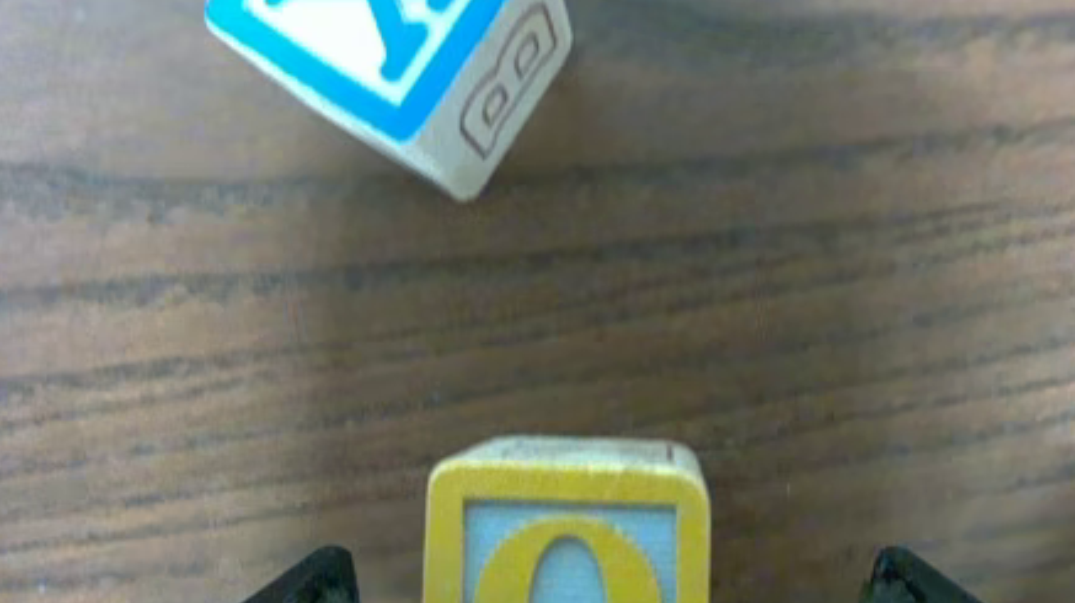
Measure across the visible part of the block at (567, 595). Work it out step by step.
Physical span ≈ 2.8 cm
Opposite edges: (424, 593), (706, 598)
Apparent span = √((706 − 424)² + (598 − 593)²) = 282 px
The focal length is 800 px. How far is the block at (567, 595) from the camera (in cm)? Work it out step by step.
Distance = focal length × physical span / apparent span = 800 × 2.8 / 282 = 7.9 cm
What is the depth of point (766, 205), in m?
0.115
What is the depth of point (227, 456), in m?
0.118
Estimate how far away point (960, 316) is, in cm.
11.2
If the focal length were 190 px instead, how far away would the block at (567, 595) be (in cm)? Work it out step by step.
Distance = focal length × physical span / apparent span = 190 × 2.8 / 282 = 1.9 cm
